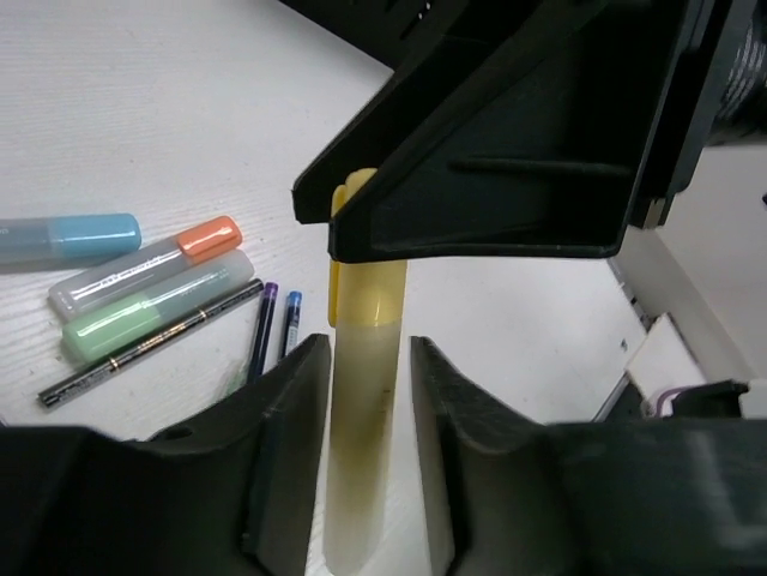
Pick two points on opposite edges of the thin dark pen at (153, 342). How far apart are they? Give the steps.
True size ≈ 14.1 cm
Endpoints: (41, 404), (263, 283)
Size in the image = sqrt((263 - 41)^2 + (404 - 283)^2) = 253 px
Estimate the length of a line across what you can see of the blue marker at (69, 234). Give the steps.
True size ≈ 2.4 cm
Endpoints: (68, 216), (71, 258)
Size in the image = sqrt((71 - 68)^2 + (258 - 216)^2) = 42 px
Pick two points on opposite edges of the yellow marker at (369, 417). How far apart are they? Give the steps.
True size ≈ 1.8 cm
Endpoints: (331, 416), (391, 419)
Size in the image = sqrt((391 - 331)^2 + (419 - 416)^2) = 60 px
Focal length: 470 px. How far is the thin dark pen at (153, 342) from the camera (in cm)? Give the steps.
Distance = focal length * true size / size in the image = 470 * 14.1 / 253 = 26.2 cm
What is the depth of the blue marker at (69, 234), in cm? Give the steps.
Distance = focal length * true size / size in the image = 470 * 2.4 / 42 = 26.9 cm
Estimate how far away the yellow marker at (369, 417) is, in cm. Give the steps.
Distance = focal length * true size / size in the image = 470 * 1.8 / 60 = 14.1 cm
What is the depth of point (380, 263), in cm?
12.5
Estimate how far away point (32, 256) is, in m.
0.24
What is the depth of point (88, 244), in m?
0.26
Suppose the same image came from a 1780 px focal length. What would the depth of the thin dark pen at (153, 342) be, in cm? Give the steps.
Distance = focal length * true size / size in the image = 1780 * 14.1 / 253 = 99.2 cm
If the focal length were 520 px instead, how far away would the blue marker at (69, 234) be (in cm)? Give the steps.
Distance = focal length * true size / size in the image = 520 * 2.4 / 42 = 29.7 cm
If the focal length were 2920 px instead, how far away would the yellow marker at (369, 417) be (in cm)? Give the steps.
Distance = focal length * true size / size in the image = 2920 * 1.8 / 60 = 87.6 cm
